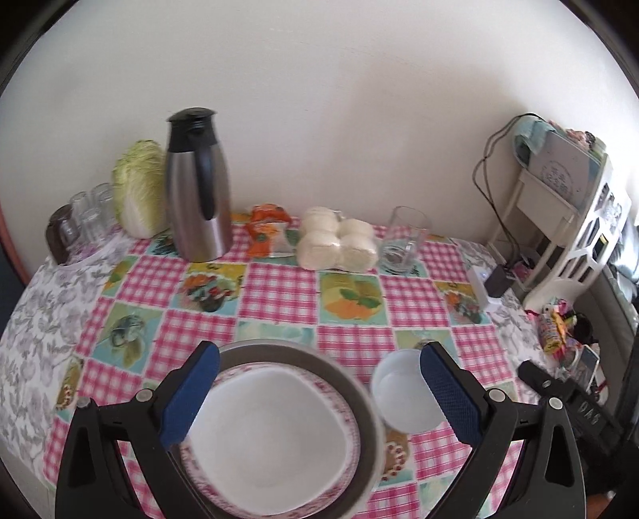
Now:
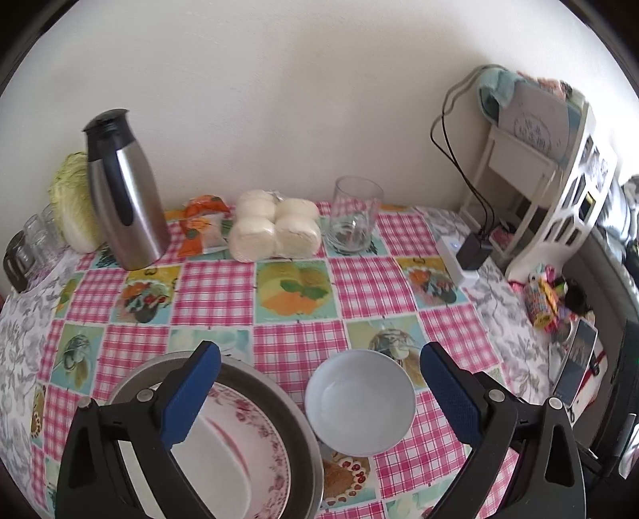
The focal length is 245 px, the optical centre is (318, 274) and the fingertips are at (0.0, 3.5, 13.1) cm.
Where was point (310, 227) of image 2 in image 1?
[371, 246]
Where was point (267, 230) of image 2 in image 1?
[334, 244]
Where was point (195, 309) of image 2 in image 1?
[263, 305]
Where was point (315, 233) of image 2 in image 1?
[374, 252]
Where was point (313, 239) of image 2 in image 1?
[372, 257]
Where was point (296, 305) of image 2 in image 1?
[354, 311]
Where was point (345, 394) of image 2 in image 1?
[396, 387]
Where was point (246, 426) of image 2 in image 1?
[318, 406]
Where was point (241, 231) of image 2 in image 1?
[312, 242]
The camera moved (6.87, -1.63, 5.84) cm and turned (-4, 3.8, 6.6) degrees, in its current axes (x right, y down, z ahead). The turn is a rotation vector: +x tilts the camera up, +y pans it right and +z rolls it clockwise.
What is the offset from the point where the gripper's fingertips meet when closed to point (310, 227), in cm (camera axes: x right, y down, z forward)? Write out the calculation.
Match in image 1: (371, 246)
Lens distortion: small
Without the rotation = (371, 246) rotated by (4, -3.8, -6.6) degrees = (350, 224)
Parallax in x = 350 - 310 = 40 px
Pixels from centre = 350 - 318 = 32 px
Depth = (focal length * move right - pixels from centre * move ahead) / parallax = (245 * 6.87 - 32 * 5.84) / 40 = (1683.15 - 186.88) / 40 = 1496.27 / 40 = 37.4 cm
Right of the camera = (x - centre x) * depth / focal length = (310 - 318) * 37.4 / 245 = -1.2 cm
Down from the camera = (y - centre y) * depth / focal length = (227 - 274) * 37.4 / 245 = -7.2 cm
From the fingertips = (right, down, depth) - fingertips = (-1.2, -7.2, 37.4) - (0.0, 3.5, 13.1) = (-1.2, -10.7, 24.3) cm
If I closed now, would that point be between the fingertips? no
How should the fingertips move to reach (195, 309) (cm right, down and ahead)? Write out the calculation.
Match in image 1: (263, 305)
Lens distortion: too large to triangulate
Estimated depth ~ 32.2 cm
Right of the camera ~ -17.8 cm
Down from the camera ~ 5.1 cm
From the fingertips = (right, down, depth) - fingertips = (-17.8, 5.1, 32.2) - (0.0, 3.5, 13.1) = (-17.8, 1.6, 19.1) cm
If I closed now, would that point be between the fingertips? no
